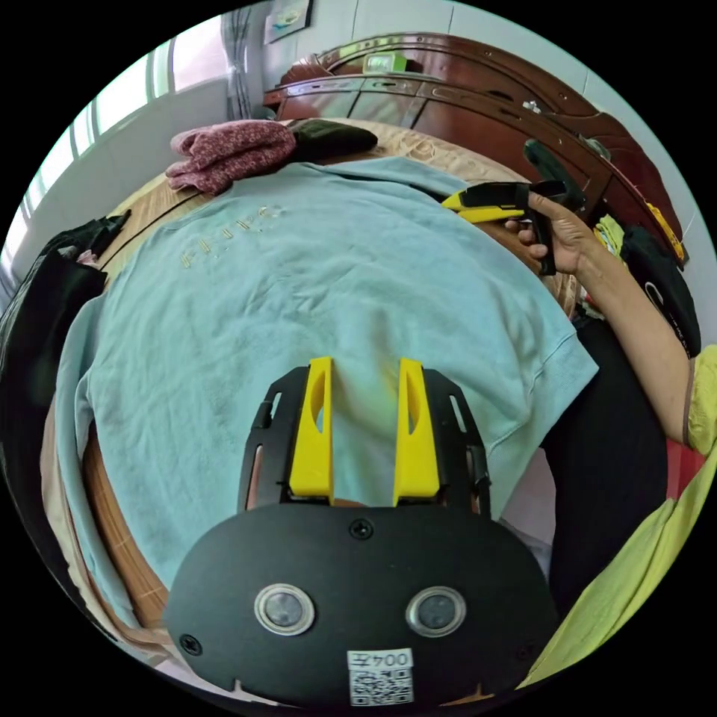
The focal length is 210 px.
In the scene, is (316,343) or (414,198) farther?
(414,198)

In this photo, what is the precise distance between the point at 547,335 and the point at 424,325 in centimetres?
21.4

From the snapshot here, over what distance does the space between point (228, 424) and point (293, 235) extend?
279 mm

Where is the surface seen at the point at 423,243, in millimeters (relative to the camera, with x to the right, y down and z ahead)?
(97, -189, 287)

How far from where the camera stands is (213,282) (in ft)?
0.787

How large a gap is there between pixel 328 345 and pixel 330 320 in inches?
1.26

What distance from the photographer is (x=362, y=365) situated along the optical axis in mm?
191

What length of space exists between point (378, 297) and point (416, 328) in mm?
57

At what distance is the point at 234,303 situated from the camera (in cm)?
22.4

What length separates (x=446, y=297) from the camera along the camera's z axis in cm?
23.9

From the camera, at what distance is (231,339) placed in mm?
207

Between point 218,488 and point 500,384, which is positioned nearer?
point 218,488

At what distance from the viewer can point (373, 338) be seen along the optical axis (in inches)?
8.12

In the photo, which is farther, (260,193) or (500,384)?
(260,193)

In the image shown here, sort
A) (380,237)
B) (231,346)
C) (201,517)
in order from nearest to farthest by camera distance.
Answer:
(201,517), (231,346), (380,237)

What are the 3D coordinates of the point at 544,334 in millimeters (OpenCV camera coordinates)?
(274, -46, 241)

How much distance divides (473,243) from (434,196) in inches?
6.21

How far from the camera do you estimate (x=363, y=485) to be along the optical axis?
15.4 centimetres

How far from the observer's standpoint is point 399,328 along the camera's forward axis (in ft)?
0.703

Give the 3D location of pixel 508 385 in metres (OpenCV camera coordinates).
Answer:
(0.160, 0.022, 0.194)

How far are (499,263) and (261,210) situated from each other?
439 millimetres

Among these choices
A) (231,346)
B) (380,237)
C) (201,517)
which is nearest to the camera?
(201,517)

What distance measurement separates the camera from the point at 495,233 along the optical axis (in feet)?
1.126
